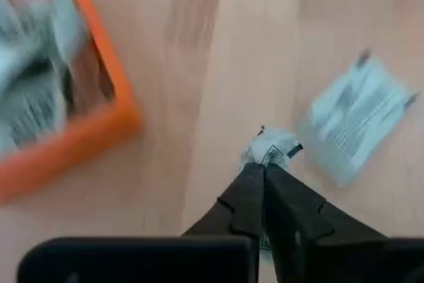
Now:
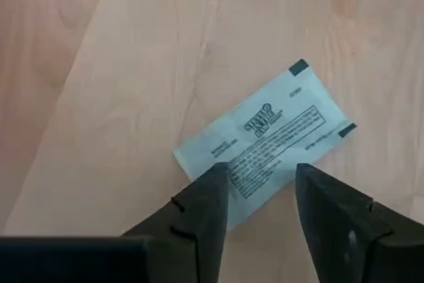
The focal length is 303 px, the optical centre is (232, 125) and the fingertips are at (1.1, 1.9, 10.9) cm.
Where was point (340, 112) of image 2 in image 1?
[403, 88]
